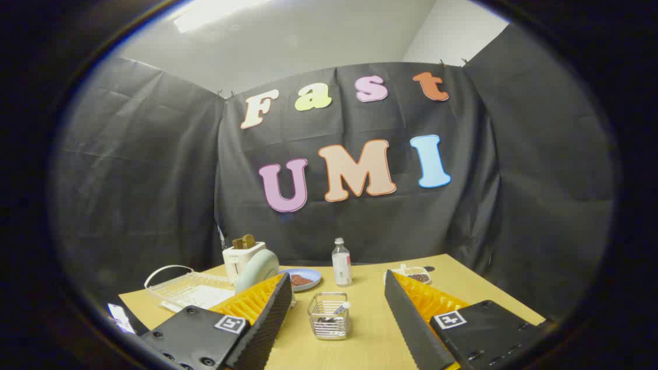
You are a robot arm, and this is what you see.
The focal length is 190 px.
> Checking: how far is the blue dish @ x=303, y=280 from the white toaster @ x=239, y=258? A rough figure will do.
Roughly 0.24 m
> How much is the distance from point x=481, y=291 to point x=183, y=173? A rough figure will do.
Roughly 1.44 m
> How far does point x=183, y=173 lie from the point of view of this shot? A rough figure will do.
Roughly 0.86 m
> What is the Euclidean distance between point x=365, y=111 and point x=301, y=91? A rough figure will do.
Roughly 0.48 m
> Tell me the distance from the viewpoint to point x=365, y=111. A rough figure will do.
Roughly 0.98 m
